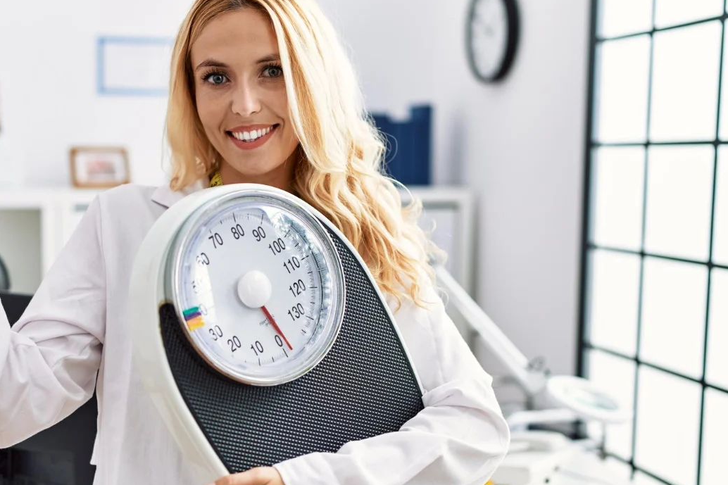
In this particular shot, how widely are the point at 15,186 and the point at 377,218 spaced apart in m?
1.97

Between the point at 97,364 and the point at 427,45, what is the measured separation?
8.24 feet

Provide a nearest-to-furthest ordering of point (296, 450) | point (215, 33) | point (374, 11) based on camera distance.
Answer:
point (296, 450) → point (215, 33) → point (374, 11)

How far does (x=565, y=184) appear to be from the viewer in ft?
8.47

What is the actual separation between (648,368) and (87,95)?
78.7 inches

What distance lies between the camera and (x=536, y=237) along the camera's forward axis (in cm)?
272

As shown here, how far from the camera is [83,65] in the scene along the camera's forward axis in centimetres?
296

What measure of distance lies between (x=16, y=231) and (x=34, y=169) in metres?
0.24

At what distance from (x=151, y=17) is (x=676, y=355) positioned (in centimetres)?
203

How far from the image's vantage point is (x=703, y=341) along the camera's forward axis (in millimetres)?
2090

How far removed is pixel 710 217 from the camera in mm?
2062

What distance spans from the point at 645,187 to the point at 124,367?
5.37 ft

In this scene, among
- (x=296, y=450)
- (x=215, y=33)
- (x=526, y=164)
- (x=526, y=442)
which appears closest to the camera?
(x=296, y=450)

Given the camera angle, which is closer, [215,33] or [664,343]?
[215,33]

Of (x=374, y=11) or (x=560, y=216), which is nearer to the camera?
(x=560, y=216)

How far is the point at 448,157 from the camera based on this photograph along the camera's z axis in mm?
3275

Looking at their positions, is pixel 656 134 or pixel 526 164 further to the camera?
pixel 526 164

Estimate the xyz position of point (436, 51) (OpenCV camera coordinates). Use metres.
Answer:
(0.27, -0.71, 3.33)

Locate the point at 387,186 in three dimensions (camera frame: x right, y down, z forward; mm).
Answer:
(35, -84, 1310)

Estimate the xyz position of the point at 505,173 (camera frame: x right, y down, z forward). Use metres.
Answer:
(0.46, -0.22, 2.89)

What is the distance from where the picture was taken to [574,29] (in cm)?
252

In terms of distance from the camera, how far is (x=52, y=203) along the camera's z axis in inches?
106

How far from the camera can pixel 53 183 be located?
9.69 feet
